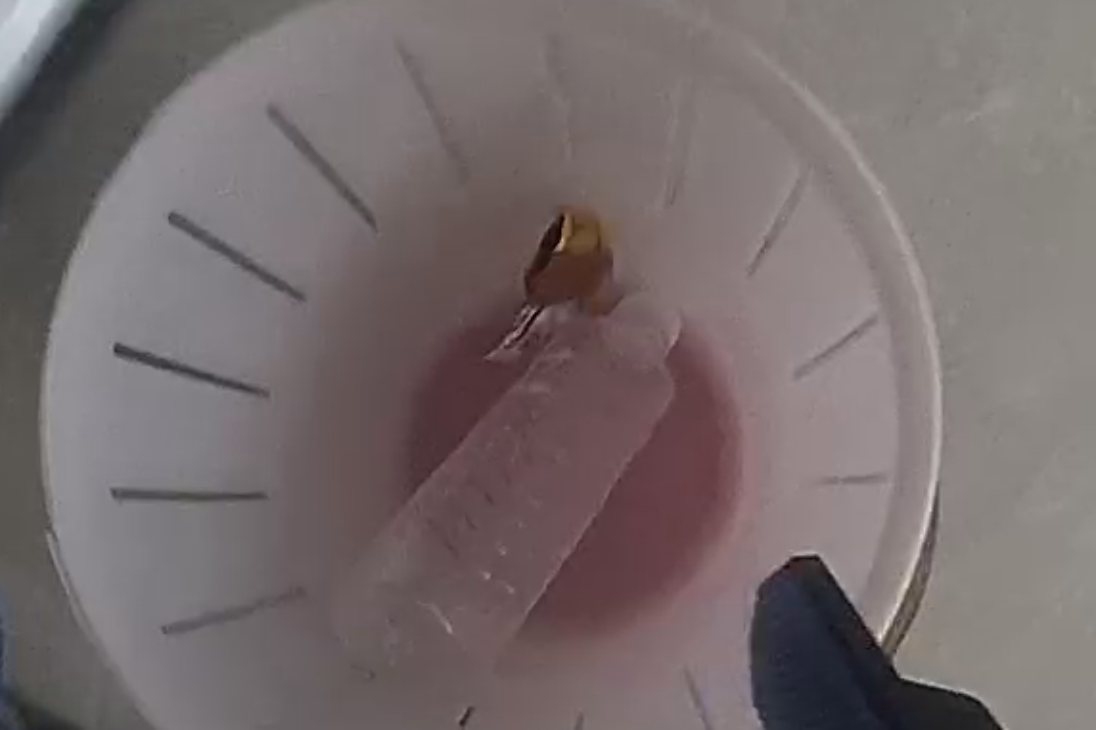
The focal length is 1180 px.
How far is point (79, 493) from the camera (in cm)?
33.3
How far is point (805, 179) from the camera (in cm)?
31.4
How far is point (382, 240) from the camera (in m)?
0.46
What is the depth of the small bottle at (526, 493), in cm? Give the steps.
Actual span ≈ 6.0 cm
Opposite edges: (459, 445), (583, 534)
Span in pixels = √((583 - 459)² + (534 - 445)²) = 153 px
Depth = focal length · actual span / span in pixels = 1180 · 6.0 / 153 = 46.3 cm
